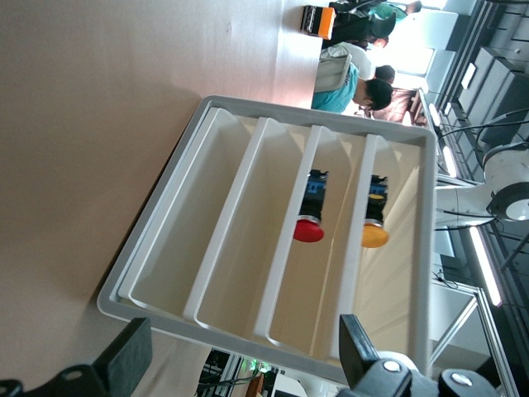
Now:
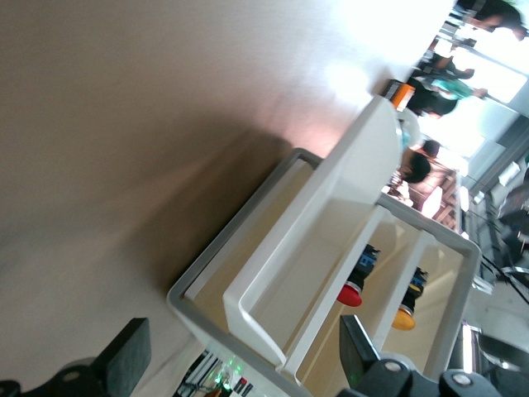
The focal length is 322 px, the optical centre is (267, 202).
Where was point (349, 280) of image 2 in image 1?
[301, 214]
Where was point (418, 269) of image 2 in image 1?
[374, 176]
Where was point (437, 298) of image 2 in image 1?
[407, 203]
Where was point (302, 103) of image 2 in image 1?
[180, 37]
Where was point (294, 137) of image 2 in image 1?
[195, 84]
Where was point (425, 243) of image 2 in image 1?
[374, 147]
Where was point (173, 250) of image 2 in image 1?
[70, 248]
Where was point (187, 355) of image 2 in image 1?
[191, 356]
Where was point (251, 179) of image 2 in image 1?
[154, 142]
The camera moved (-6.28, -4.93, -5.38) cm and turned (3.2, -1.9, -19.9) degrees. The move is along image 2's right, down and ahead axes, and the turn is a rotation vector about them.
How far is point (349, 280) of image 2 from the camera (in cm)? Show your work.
In image 1: (301, 214)
Lens distortion: small
Corrected for the turn = (301, 214) rotated by (-3.2, 1.9, 19.9) degrees = (303, 245)
Parallax in x = 303 − 349 = -46 px
Pixels from centre = 303 − 267 = 36 px
Depth = (focal length × move right − pixels from centre × move ahead) ÷ parallax = (322 × (-6.28) − 36 × (-5.38)) ÷ (-46) = (-2022.16 − (-193.68)) ÷ (-46) = -1828.48 ÷ (-46) = 39.7 cm
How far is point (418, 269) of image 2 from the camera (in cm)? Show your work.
In image 1: (374, 176)
Lens distortion: small
Corrected for the turn = (374, 176) rotated by (-3.2, 1.9, 19.9) degrees = (385, 234)
Parallax in y = 234 − 269 = -35 px
Pixels from centre = 234 − 202 = 32 px
Depth = (focal length × move down − pixels from centre × move ahead) ÷ parallax = (322 × (-4.93) − 32 × (-5.38)) ÷ (-35) = (-1587.46 − (-172.16)) ÷ (-35) = -1415.3 ÷ (-35) = 40.4 cm
